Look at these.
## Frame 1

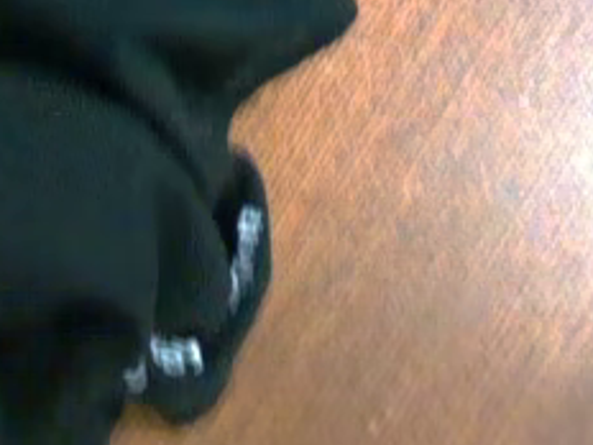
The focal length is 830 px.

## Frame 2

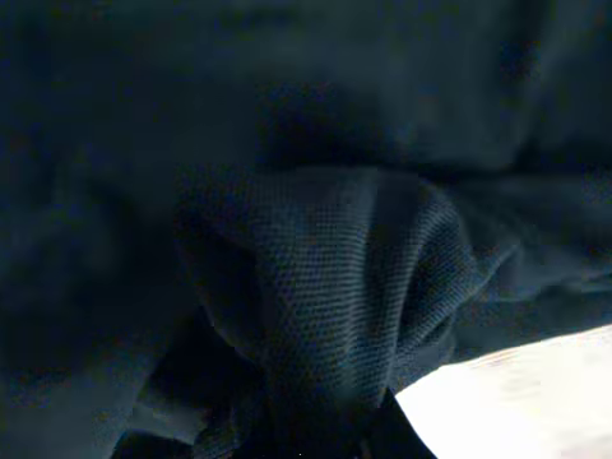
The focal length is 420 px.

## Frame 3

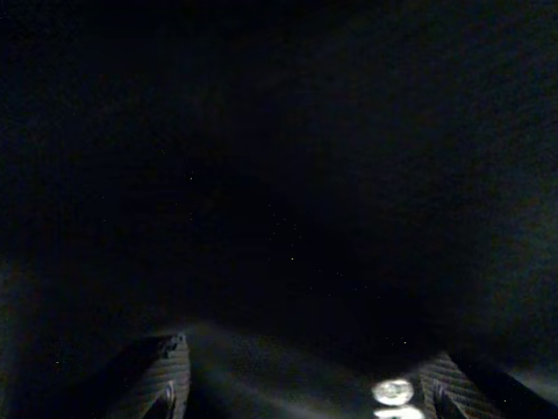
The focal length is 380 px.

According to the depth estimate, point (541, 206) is 7.8 cm from the camera.
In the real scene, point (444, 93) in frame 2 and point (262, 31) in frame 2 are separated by 6.9 cm, point to point.
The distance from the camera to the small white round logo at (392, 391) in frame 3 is 10.5 cm.
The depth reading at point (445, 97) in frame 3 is 7.2 cm.
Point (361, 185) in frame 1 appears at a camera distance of 25.4 cm.
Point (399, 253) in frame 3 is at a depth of 8.6 cm.
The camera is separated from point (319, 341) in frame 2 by 8.2 cm.
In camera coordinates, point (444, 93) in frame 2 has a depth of 14.9 cm.
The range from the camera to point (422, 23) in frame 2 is 13.8 cm.
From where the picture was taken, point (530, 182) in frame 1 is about 25.8 cm away.
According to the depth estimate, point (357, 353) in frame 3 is 9.9 cm from the camera.
